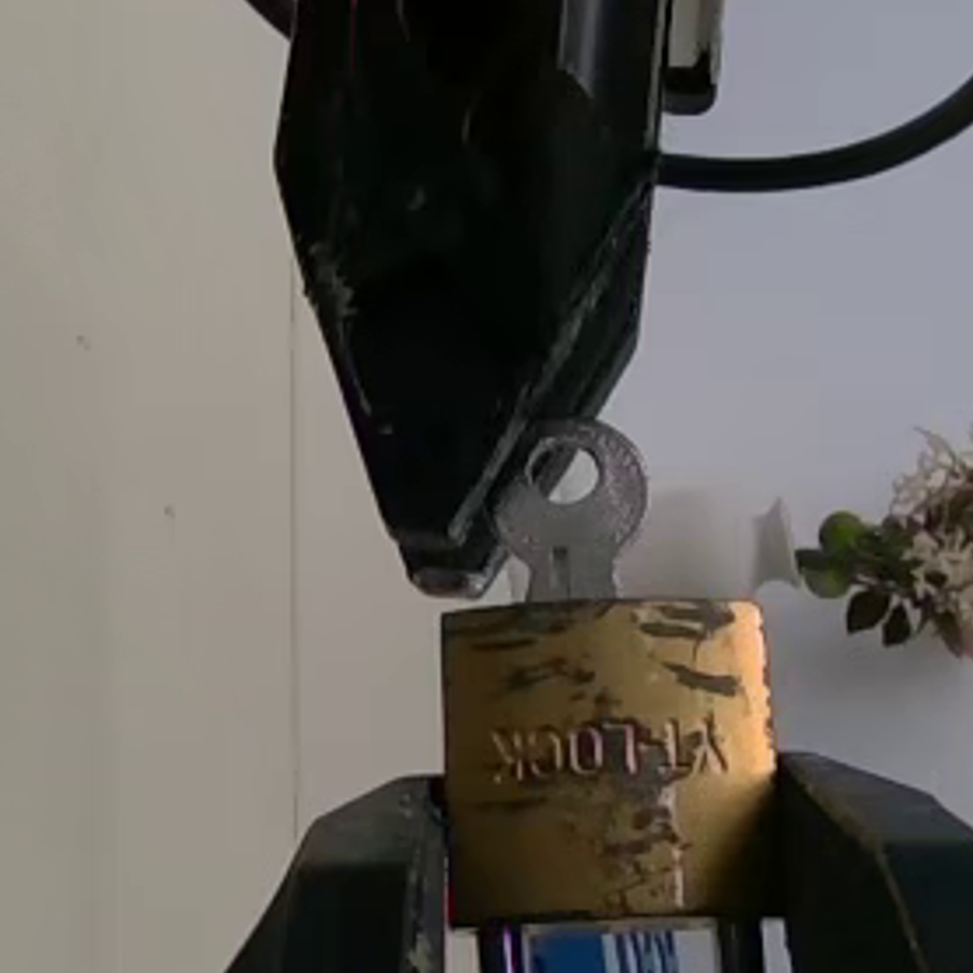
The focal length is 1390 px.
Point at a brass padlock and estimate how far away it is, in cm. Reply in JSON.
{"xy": [610, 757], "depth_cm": 9.8}
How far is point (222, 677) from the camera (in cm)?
34.8
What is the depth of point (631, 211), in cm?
9.8
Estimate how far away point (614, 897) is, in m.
0.095
